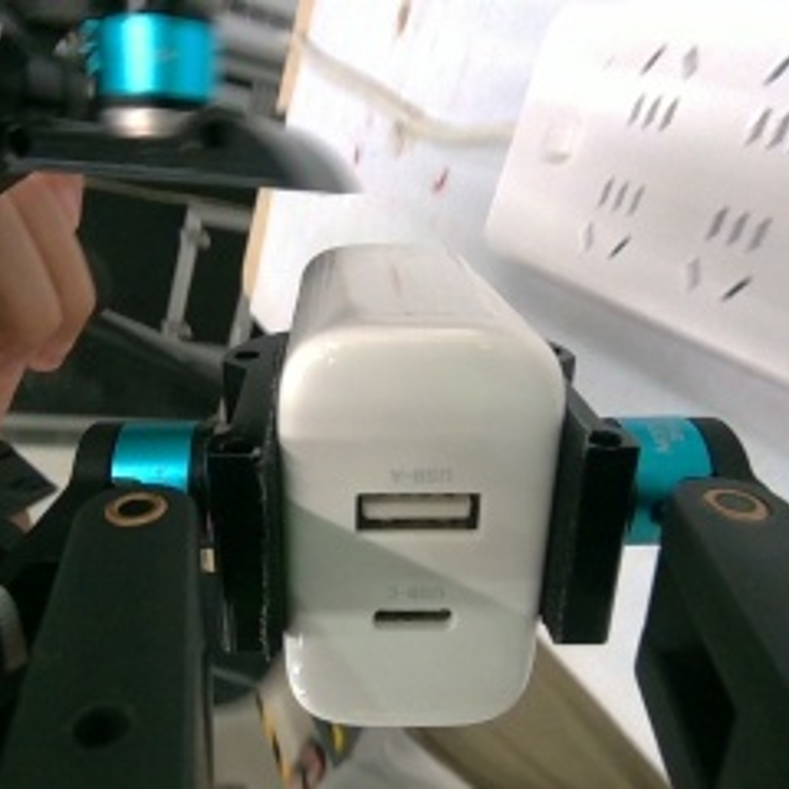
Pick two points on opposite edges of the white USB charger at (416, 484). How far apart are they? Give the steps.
Physical size ≈ 3.2 cm
Endpoints: (284, 484), (553, 484)
Size in pixels = 553 − 284 = 269 px
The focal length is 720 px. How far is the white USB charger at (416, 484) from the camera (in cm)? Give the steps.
Depth = focal length × physical size / size in pixels = 720 × 3.2 / 269 = 8.6 cm
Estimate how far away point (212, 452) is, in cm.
8.1
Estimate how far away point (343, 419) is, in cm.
8.1
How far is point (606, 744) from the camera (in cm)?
40.5
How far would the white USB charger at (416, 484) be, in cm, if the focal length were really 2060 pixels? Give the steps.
Depth = focal length × physical size / size in pixels = 2060 × 3.2 / 269 = 24.5 cm
